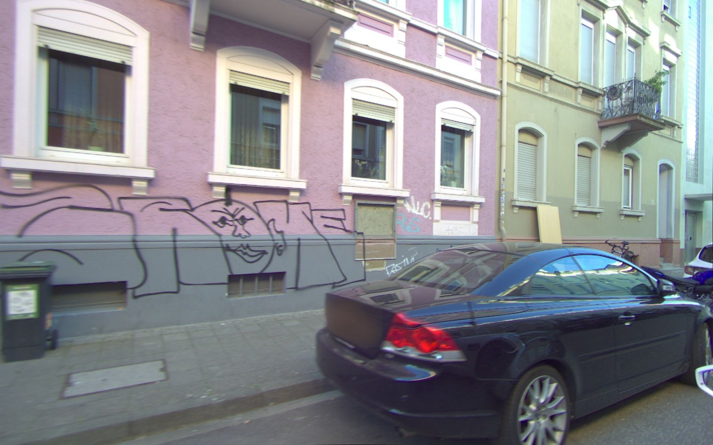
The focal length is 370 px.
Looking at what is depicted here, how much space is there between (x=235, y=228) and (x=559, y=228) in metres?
8.43

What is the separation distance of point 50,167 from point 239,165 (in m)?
2.20

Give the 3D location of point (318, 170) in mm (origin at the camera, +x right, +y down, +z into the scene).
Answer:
(-682, -873, 6057)

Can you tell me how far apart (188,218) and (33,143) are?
6.11 ft

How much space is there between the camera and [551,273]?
3040 mm

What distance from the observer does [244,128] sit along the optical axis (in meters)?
6.11

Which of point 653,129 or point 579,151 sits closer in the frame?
point 579,151

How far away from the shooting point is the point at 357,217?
21.3ft

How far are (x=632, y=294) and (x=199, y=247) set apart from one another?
496cm

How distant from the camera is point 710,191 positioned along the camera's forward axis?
15.7 m

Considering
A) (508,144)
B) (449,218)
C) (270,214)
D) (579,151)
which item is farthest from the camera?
(579,151)

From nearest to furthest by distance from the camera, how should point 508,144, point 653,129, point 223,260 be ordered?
point 223,260, point 508,144, point 653,129

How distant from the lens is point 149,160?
15.6 feet

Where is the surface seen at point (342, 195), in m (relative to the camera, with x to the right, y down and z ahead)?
(-0.28, -0.48, 6.25)

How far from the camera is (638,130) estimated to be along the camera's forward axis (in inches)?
419

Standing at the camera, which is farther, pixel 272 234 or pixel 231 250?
pixel 272 234

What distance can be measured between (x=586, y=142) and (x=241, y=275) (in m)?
10.1

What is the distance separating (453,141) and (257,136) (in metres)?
4.64

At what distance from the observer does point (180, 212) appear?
502cm

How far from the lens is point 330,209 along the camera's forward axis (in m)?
6.22

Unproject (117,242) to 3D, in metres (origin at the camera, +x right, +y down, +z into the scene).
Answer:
(-3.02, 0.21, 4.58)

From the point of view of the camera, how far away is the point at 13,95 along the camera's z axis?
410 centimetres

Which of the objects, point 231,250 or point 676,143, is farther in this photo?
point 676,143
